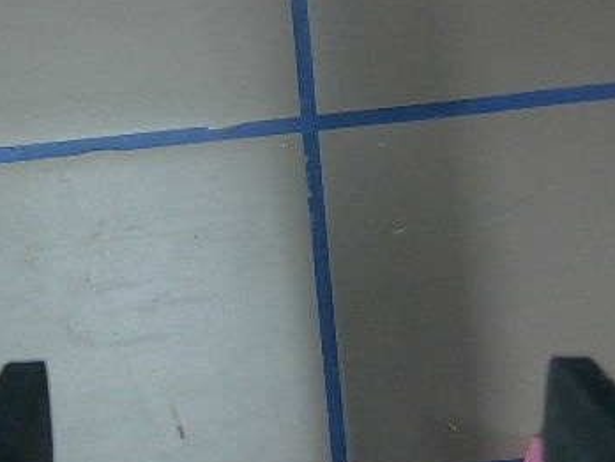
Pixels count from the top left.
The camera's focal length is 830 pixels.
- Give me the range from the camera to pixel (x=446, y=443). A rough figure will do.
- Its depth is about 56 centimetres.
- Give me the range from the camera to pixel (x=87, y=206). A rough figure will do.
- Its depth is about 52 centimetres.
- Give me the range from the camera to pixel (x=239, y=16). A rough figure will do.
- Its depth is about 50 centimetres.
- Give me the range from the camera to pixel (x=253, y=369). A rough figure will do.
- Its depth is about 55 centimetres.
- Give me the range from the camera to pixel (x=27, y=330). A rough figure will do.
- Its depth is about 53 centimetres.
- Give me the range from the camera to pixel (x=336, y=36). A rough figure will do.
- Its depth is about 51 centimetres.
